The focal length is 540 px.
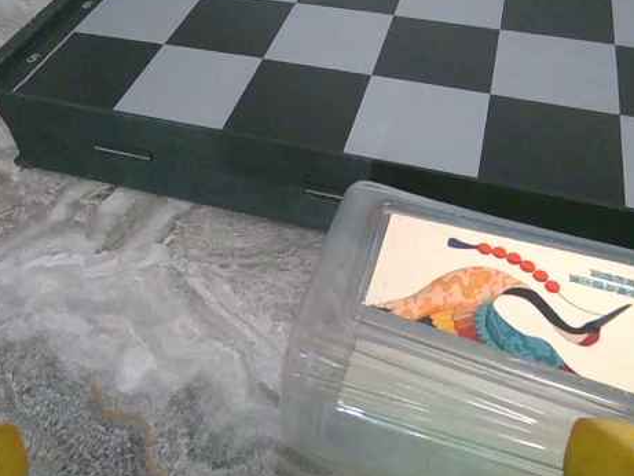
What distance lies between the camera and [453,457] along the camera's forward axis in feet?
0.362

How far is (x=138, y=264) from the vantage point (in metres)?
0.187

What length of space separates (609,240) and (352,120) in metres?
0.082

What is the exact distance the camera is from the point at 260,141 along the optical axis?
6.63 inches

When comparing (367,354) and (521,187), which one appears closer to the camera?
(367,354)

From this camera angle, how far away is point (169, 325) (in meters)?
0.173

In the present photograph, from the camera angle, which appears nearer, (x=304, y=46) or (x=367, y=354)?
(x=367, y=354)

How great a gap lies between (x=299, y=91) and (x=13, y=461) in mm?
138

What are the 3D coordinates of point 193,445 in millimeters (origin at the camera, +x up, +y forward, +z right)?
(-58, 149, -35)

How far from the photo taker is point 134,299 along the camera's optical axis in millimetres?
179

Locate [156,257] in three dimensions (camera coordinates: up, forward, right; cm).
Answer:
(-0.7, 18.9, -5.7)

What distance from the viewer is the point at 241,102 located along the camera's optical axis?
0.590 feet

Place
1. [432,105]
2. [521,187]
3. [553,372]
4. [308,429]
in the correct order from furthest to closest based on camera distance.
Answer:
[432,105] > [521,187] > [308,429] > [553,372]

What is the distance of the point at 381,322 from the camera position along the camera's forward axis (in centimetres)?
10.6

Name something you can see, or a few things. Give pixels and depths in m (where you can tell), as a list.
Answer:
- chessboard (416, 43): 0.200 m
- clear case (498, 388)

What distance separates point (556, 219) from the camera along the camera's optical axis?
156mm

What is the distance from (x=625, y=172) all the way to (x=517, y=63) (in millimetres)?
56

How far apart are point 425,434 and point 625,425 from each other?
34mm
